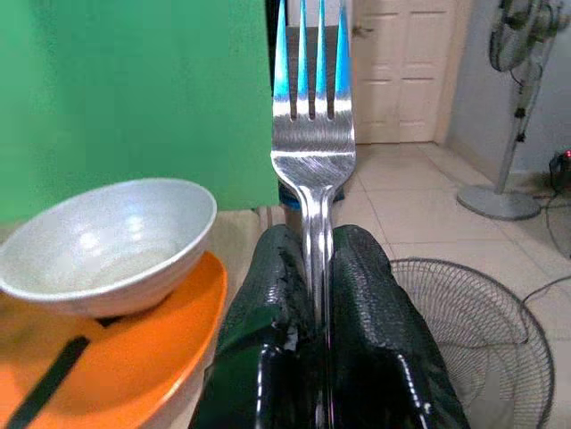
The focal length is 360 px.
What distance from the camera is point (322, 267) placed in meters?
0.088

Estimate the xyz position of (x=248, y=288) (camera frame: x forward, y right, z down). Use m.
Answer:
(0.070, -0.007, 0.015)

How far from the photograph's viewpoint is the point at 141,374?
0.739 ft

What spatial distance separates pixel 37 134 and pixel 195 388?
1.094 feet

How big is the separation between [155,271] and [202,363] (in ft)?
0.211

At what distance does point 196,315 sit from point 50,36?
11.94 inches

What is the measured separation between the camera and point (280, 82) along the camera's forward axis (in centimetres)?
12.0

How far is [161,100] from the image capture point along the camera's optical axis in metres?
0.369

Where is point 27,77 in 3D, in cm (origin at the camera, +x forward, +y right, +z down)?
(36.2, -26.1, -13.4)

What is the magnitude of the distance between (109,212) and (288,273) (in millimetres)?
292

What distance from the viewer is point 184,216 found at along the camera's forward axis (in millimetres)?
316

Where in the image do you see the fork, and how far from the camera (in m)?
(313, 134), 0.113 m

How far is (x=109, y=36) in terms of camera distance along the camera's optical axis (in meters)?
0.343

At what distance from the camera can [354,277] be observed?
2.80 inches

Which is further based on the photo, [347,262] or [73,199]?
[73,199]

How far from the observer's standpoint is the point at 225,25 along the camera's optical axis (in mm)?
339

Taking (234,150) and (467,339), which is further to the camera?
(467,339)

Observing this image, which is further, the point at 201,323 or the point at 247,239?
the point at 247,239
